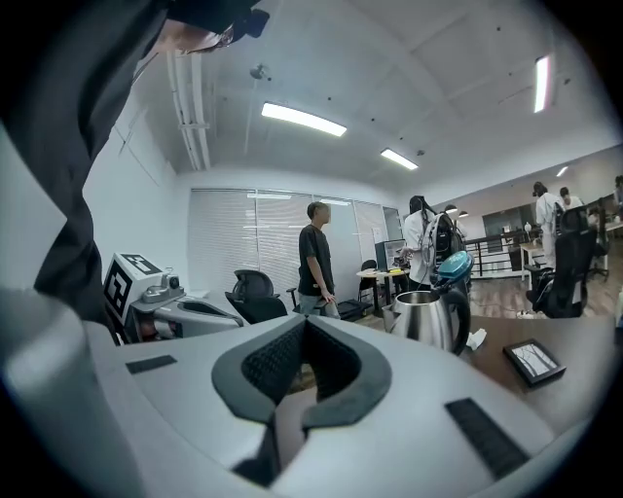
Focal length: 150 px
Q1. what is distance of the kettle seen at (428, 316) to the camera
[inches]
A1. 8.3 in

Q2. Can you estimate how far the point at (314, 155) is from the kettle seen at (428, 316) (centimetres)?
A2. 355.4 cm

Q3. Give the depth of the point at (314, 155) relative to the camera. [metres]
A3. 3.015 m

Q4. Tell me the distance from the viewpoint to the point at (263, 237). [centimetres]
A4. 239.2 cm

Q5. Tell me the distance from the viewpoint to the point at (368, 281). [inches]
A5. 110.3 in

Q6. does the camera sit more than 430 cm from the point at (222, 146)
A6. No

